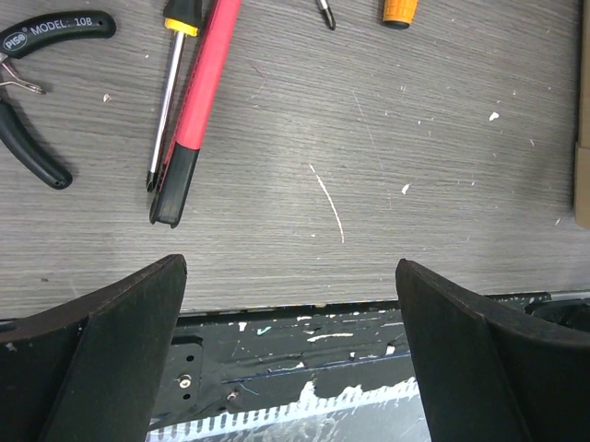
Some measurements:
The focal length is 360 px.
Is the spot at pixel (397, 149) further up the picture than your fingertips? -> Yes.
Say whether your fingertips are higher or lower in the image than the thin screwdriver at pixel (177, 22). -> The fingertips are lower in the image.
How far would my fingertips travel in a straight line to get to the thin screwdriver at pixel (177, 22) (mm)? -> Looks like 146 mm.
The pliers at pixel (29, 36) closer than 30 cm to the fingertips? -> yes
